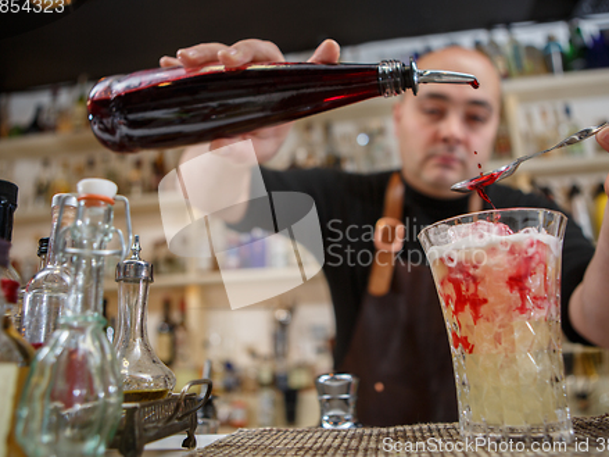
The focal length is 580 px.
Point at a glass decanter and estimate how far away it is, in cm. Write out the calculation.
Pixel: (135, 334)
Edges: (135, 236), (144, 400)
Size in the image = √((144 − 135)² + (400 − 236)²) = 164 px
Actual size ≈ 11.8 cm
Depth = focal length × actual size / size in the image = 580 × 11.8 / 164 = 41.7 cm
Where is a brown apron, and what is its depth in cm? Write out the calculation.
Pixel: (400, 334)
Edges: (394, 175), (405, 422)
Size in the image = √((405 − 394)² + (422 − 175)²) = 247 px
Actual size ≈ 38.1 cm
Depth = focal length × actual size / size in the image = 580 × 38.1 / 247 = 89.5 cm
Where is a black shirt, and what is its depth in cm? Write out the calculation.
Pixel: (421, 210)
Edges: (246, 215), (590, 257)
Size in the image = √((590 − 246)² + (257 − 215)²) = 347 px
Actual size ≈ 55.7 cm
Depth = focal length × actual size / size in the image = 580 × 55.7 / 347 = 93.1 cm
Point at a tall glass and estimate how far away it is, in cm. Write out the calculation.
Pixel: (502, 320)
Edges: (489, 211), (522, 439)
Size in the image = √((522 − 489)² + (439 − 211)²) = 230 px
Actual size ≈ 16.4 cm
Depth = focal length × actual size / size in the image = 580 × 16.4 / 230 = 41.4 cm
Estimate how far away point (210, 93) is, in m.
0.454
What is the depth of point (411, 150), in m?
0.978
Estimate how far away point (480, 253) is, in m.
0.419
